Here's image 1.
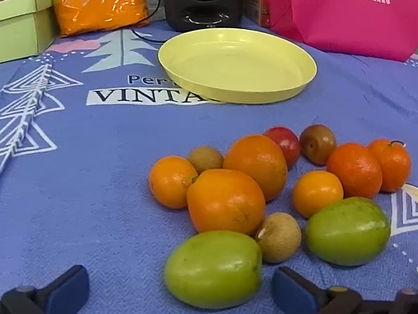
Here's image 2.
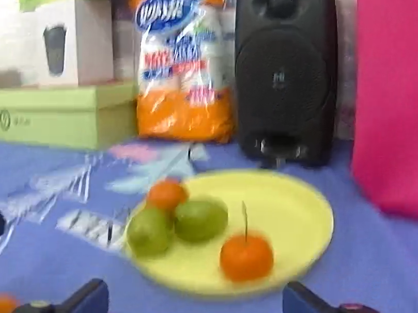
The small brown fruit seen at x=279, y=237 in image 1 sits 15.3 centimetres from the camera.
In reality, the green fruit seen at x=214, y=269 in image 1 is 4.3 centimetres wide.
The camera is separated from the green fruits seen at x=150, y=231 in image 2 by 32.8 centimetres.
